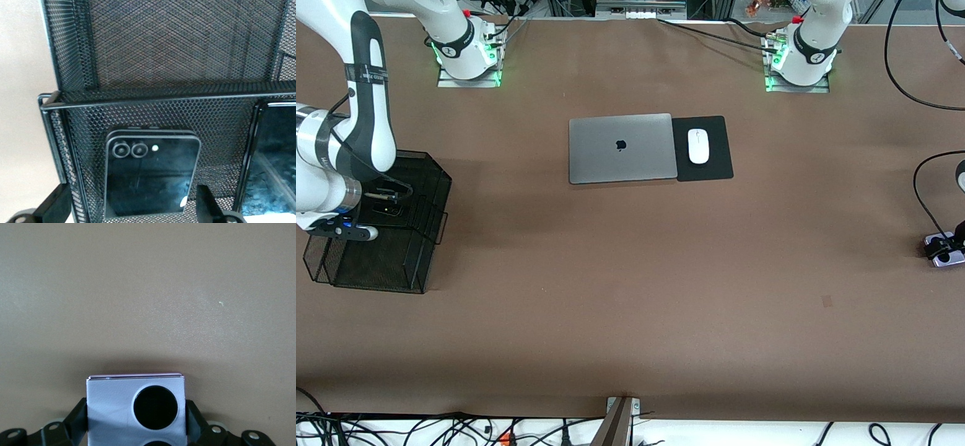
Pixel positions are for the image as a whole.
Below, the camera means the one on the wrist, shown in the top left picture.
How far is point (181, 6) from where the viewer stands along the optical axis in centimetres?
24.8

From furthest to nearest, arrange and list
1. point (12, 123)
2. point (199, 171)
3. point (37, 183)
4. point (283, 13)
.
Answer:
point (37, 183) → point (12, 123) → point (283, 13) → point (199, 171)

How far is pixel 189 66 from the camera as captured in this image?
28.0 cm

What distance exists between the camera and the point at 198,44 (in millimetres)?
269

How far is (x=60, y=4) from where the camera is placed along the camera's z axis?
15.8 centimetres

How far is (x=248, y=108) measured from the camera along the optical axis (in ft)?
0.519

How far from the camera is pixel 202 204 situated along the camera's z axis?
0.127 m

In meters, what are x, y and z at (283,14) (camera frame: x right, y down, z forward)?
(0.166, -0.119, 0.259)

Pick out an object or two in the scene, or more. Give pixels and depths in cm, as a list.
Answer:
- small squarish black phone [152, 172]: 17.1 cm
- long slim black phone [286, 161]: 18.6 cm

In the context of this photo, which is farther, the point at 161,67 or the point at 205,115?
the point at 161,67

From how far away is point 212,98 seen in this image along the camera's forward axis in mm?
134

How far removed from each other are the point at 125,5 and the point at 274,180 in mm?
238

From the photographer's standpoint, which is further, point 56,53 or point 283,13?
point 283,13

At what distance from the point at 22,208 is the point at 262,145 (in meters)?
0.385

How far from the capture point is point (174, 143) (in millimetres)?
159

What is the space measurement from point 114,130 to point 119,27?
15.1cm

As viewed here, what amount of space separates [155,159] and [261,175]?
0.103 m

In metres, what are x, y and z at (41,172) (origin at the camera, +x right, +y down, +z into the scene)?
(-0.166, 0.095, 0.333)
